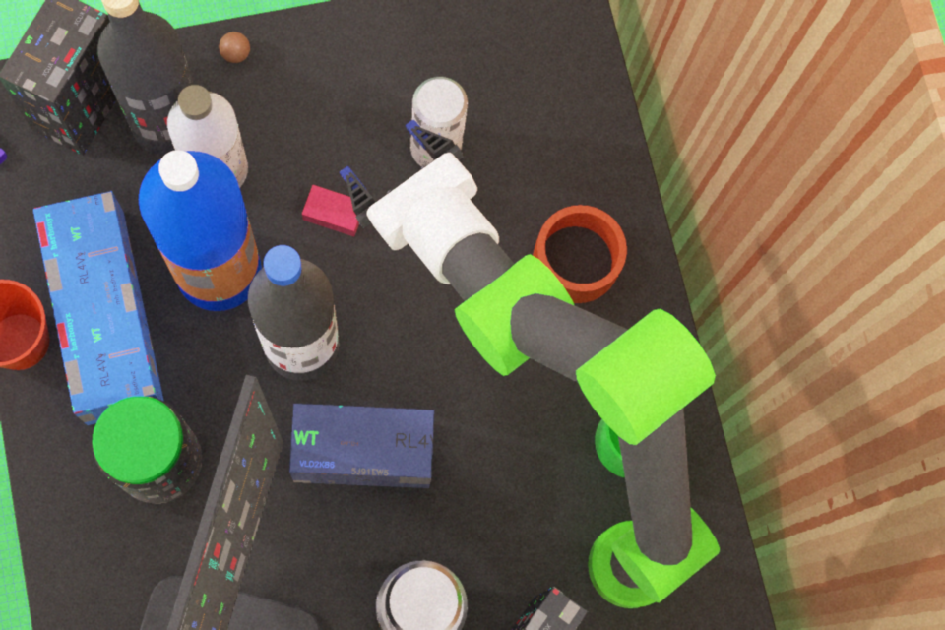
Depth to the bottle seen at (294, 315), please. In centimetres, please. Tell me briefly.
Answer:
From where the picture was taken, the bottle seen at (294, 315) is about 129 centimetres away.
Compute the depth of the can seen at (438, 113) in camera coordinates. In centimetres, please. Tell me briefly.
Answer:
The can seen at (438, 113) sits 144 centimetres from the camera.
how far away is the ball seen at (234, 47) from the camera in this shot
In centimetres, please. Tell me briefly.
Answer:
The ball seen at (234, 47) has a depth from the camera of 155 centimetres.
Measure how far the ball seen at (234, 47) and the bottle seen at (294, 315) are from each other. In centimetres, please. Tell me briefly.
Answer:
The ball seen at (234, 47) and the bottle seen at (294, 315) are 39 centimetres apart.
